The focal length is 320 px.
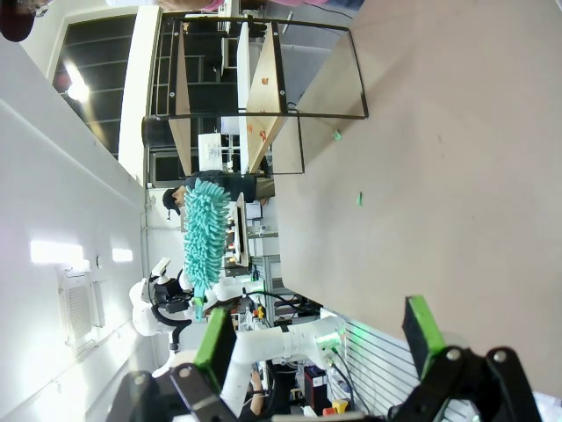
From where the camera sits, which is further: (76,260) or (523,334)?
(76,260)

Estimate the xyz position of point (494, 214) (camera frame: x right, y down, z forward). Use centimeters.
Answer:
(23.7, -0.7, 29.0)

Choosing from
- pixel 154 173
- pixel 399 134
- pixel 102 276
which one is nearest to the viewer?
pixel 399 134

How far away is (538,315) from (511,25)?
11.49 inches

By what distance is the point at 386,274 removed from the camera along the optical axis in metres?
0.52

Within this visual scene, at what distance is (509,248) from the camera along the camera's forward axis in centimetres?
27.0

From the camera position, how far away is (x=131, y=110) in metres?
4.95

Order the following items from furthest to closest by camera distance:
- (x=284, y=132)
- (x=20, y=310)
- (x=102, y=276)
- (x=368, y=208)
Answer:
(x=102, y=276)
(x=20, y=310)
(x=284, y=132)
(x=368, y=208)

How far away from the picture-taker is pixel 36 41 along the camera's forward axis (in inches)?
141.80

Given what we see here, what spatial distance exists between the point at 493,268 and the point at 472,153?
0.13m

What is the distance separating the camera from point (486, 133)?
0.29 meters

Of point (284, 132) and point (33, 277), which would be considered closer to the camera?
point (284, 132)

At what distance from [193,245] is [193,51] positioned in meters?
5.73

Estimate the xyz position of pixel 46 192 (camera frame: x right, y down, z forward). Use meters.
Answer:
(-2.043, -0.255, 2.343)

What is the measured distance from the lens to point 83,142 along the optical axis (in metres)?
3.07

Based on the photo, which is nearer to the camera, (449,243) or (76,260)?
(449,243)

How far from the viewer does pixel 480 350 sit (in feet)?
0.99

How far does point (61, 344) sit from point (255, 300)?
1850 millimetres

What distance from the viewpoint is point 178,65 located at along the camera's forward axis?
46.9 cm

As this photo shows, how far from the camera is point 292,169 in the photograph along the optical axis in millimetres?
1031

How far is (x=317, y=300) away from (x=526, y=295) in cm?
65.3

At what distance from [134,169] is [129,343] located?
2781mm

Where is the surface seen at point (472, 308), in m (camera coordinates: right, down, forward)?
(0.236, 0.104, 0.323)
